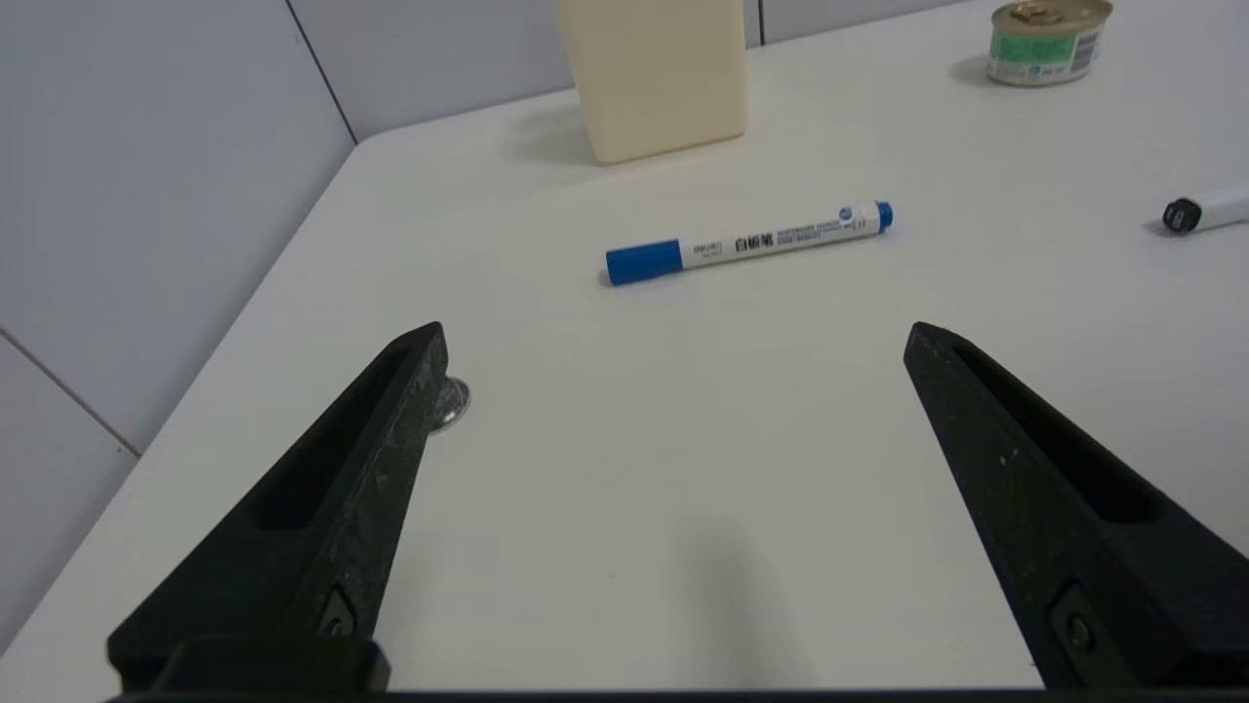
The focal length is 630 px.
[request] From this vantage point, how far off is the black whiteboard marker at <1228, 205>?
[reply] 26.4 centimetres, roughly.
